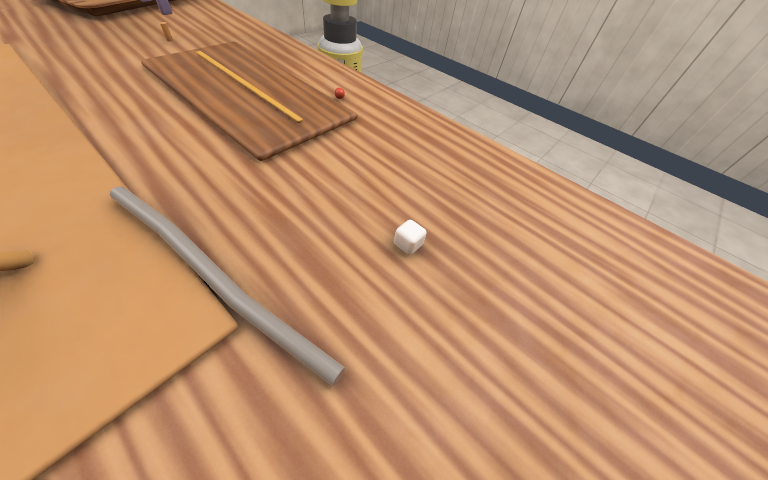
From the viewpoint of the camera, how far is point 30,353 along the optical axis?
21.8 centimetres

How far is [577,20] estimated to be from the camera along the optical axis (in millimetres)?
1937

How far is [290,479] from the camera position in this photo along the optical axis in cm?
19.4

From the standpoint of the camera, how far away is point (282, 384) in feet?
0.750

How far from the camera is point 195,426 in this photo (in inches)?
8.14

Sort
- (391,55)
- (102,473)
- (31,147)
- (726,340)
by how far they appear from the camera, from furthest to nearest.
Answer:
1. (391,55)
2. (31,147)
3. (726,340)
4. (102,473)

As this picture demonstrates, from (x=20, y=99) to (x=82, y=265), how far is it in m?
0.354

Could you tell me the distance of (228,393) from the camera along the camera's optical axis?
0.726 ft

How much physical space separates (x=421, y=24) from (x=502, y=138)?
155.1 cm

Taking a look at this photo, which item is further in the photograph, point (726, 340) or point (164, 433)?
point (726, 340)

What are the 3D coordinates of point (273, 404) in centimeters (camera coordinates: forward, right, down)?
(22.0, -8.2, 12.1)

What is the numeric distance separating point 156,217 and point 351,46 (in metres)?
0.970

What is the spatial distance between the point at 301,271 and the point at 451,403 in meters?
0.176

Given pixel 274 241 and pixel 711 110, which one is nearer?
pixel 274 241

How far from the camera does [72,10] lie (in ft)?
2.137

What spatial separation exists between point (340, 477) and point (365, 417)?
3.8 cm

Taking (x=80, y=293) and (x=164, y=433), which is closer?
(x=164, y=433)

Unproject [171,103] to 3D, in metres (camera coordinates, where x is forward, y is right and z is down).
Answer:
(0.458, -0.327, -0.210)

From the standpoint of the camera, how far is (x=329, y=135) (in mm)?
445

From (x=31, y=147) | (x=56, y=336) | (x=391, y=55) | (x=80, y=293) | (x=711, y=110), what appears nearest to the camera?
(x=56, y=336)

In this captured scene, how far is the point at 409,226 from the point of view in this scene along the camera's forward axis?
31.0 cm

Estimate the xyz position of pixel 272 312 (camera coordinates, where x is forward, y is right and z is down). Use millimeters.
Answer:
(264, -99, 64)

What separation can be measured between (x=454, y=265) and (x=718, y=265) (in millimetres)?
325
